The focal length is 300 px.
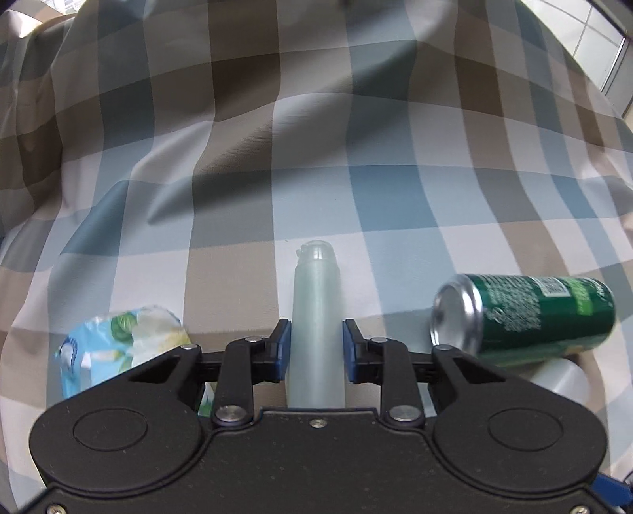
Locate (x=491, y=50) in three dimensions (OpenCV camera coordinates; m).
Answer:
(0.192, -0.232, 0.226)

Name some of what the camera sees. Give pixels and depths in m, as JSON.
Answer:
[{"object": "green can", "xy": [526, 316], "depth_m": 0.121}, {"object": "checked cloth", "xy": [277, 158], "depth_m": 0.212}, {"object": "tissue pack", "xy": [119, 348], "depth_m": 0.110}]

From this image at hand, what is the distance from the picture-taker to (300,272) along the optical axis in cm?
17.0

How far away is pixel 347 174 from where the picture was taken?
22.7cm

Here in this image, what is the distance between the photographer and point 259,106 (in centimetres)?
21.7

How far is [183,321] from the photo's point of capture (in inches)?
6.55

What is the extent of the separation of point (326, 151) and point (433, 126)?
0.11 metres

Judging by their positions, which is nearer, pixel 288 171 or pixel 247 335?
pixel 247 335

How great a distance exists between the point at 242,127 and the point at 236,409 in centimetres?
20.7

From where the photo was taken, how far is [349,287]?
0.600 feet

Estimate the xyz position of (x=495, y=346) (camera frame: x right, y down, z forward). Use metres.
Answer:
(0.086, 0.043, 0.121)

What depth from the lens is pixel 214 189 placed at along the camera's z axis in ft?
0.68

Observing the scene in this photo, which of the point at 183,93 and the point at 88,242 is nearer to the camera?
the point at 88,242

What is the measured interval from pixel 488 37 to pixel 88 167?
1.464 feet

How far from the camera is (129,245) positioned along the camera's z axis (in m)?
0.19

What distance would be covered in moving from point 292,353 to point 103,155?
0.851ft

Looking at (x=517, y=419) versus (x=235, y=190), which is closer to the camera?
(x=517, y=419)

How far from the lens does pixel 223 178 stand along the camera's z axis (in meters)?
0.21
